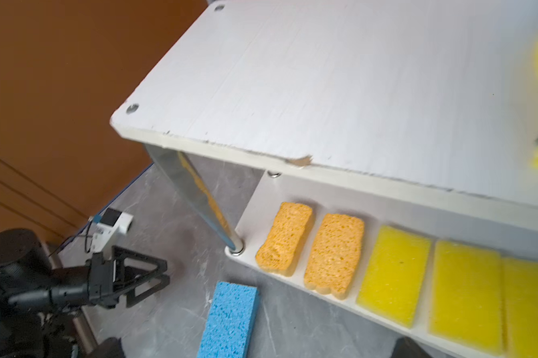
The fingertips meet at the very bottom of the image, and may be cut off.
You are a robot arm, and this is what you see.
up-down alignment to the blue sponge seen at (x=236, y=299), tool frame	Down by 0.262 meters.
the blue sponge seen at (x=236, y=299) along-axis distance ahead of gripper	0.274 meters.
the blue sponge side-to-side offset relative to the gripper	Left by 0.037 meters.
